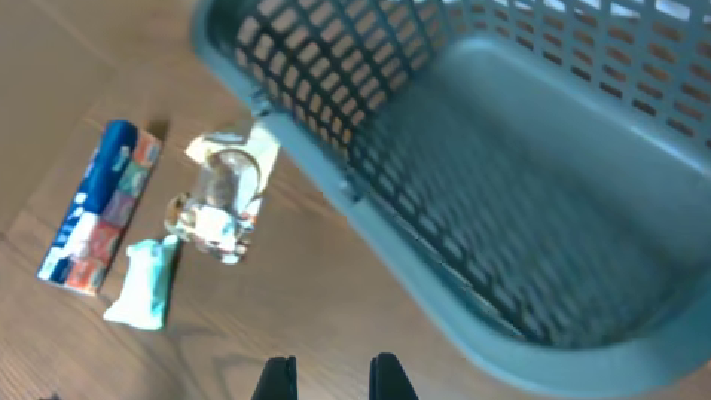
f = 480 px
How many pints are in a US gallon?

There are 8 pints in a US gallon.

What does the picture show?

A blue-grey basket with perforated sides sits on a brown wooden-looking surface beside a few small packaged items, with the dark tips of a gripper at the bottom edge.

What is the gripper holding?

The gripper isn't holding anything.

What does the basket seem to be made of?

Plastic

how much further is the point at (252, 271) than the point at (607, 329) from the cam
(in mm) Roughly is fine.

Roughly 208 mm.

